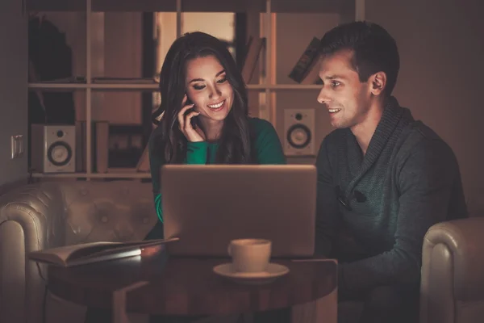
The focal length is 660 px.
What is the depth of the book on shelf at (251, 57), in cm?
356.6
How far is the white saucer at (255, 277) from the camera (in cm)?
146.1
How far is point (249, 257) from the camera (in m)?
1.468
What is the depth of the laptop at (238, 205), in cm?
160.4
